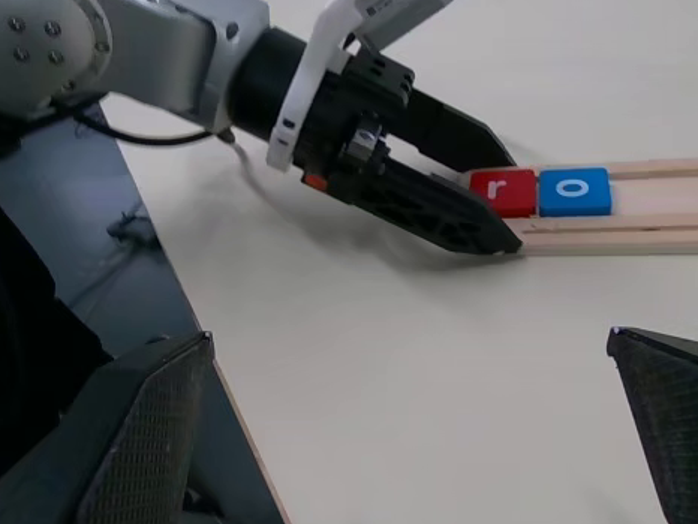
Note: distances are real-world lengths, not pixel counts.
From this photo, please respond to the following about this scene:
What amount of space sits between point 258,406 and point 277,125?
119mm

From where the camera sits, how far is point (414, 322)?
0.246 m

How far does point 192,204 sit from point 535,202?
0.665ft

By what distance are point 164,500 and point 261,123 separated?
0.223 m

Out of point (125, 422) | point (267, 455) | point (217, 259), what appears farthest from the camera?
point (217, 259)

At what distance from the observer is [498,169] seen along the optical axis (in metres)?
0.307

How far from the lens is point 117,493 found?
0.063m

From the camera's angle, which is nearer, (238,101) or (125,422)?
(125,422)

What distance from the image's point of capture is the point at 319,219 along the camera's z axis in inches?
12.57

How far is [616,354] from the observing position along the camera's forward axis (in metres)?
0.100

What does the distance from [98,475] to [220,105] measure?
0.770 ft

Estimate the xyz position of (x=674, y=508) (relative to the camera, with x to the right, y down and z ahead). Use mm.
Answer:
(47, 35, 81)

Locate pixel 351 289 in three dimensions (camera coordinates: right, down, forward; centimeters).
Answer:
(0.1, 1.3, 27.1)

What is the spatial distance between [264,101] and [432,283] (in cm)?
11.1

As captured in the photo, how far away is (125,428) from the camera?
2.60 inches

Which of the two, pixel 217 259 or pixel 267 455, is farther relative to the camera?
pixel 217 259

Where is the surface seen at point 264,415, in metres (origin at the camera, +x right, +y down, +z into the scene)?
(-0.034, 0.061, 0.233)

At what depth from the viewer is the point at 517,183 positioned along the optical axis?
0.294 metres

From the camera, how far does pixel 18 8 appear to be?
0.228m

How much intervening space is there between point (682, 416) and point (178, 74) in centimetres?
24.1

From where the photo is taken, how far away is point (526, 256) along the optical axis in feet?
0.870

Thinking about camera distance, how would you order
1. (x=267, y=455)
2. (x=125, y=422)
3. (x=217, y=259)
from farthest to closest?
(x=217, y=259) > (x=267, y=455) > (x=125, y=422)

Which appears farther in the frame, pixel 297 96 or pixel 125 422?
pixel 297 96
